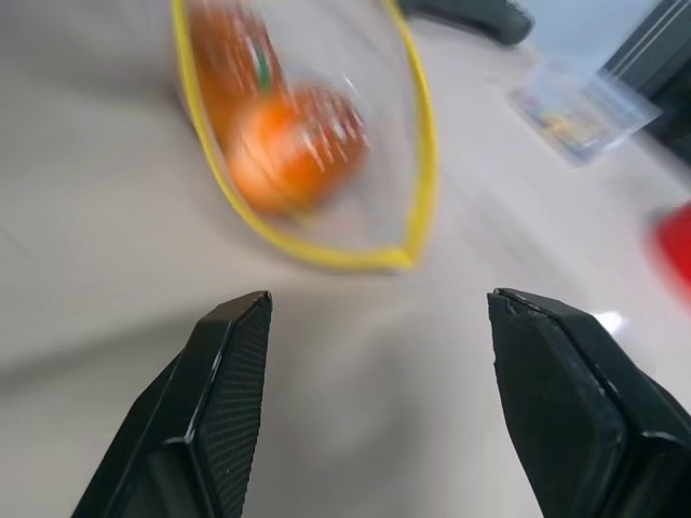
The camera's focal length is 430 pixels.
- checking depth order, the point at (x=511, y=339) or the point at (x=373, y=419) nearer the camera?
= point at (x=511, y=339)
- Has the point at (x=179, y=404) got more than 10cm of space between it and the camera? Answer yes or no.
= no
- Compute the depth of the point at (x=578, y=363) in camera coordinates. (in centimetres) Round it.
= 7
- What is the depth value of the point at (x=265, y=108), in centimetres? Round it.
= 17
